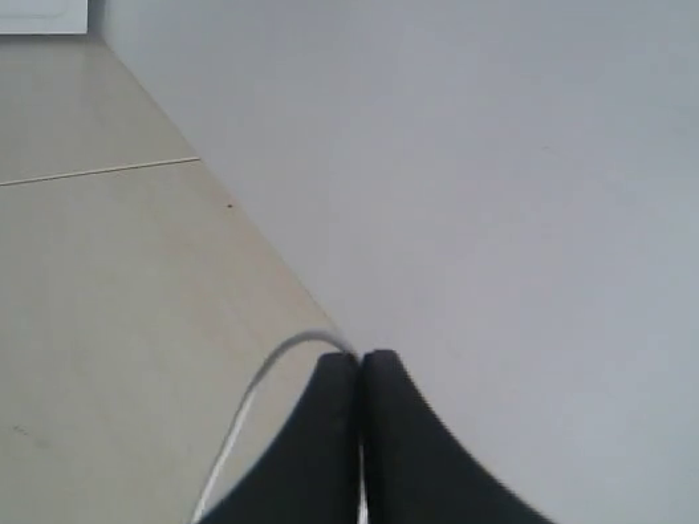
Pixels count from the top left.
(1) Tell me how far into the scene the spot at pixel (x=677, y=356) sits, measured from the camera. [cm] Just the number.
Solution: 46.9
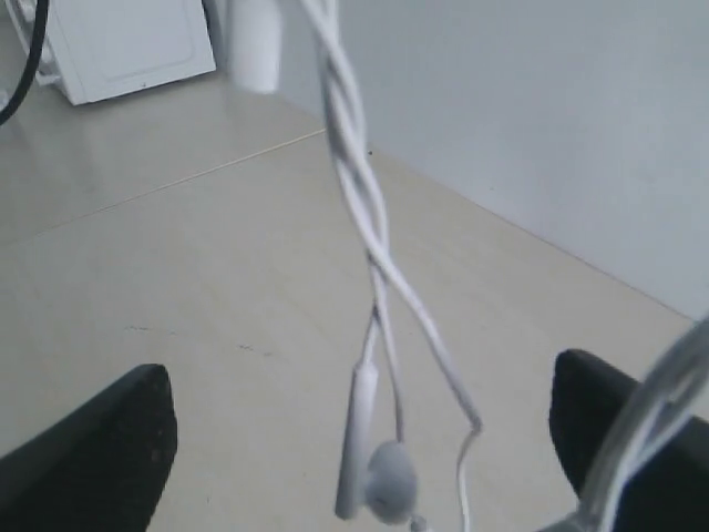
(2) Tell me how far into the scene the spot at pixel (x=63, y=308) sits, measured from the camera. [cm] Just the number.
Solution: 60.6
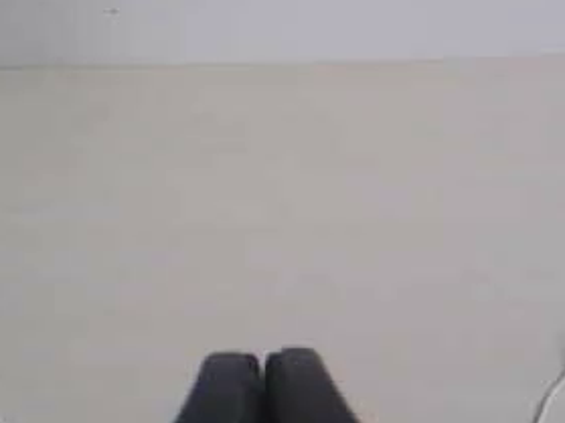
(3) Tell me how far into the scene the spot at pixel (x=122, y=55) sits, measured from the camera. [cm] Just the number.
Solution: 71.4
